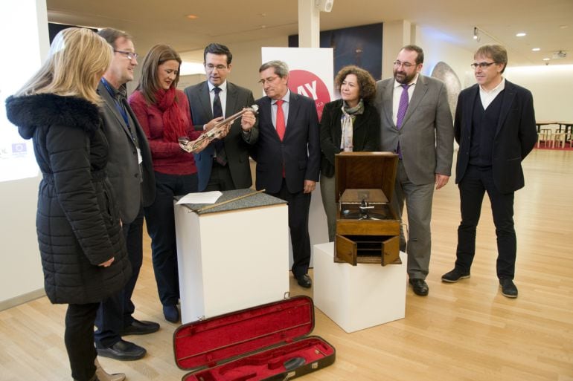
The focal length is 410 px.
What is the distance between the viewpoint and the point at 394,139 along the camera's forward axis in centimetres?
285

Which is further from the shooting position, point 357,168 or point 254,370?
point 357,168

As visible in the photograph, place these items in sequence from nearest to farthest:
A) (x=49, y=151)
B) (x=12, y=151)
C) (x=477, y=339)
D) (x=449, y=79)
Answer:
(x=49, y=151) → (x=477, y=339) → (x=12, y=151) → (x=449, y=79)

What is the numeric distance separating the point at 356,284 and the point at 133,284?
130 centimetres

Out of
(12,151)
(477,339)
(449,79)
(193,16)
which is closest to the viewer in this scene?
(477,339)

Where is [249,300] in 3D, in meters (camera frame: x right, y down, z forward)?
(-0.20, 0.60, 2.25)

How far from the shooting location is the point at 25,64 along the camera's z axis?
2.83 m

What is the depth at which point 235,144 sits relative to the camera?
278 cm

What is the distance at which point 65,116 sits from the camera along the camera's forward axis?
1.46 metres

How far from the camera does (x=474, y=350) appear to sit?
7.43 ft

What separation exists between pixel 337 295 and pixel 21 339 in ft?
6.25

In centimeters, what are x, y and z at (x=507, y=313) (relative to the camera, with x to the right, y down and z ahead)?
(144, 80, 269)

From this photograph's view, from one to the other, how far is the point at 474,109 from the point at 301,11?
2.94 metres

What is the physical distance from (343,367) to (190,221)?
1.09m

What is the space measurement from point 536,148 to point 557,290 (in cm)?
1396

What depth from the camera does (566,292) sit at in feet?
9.83

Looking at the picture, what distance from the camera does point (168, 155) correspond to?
239 centimetres

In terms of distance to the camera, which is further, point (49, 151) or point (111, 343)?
point (111, 343)

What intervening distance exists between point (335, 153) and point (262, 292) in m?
1.10

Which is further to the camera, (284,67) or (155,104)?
(284,67)

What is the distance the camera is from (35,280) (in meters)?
2.98

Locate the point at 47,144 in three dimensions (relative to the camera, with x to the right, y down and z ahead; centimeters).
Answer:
(-86, -17, 149)

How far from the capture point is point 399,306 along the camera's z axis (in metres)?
2.60
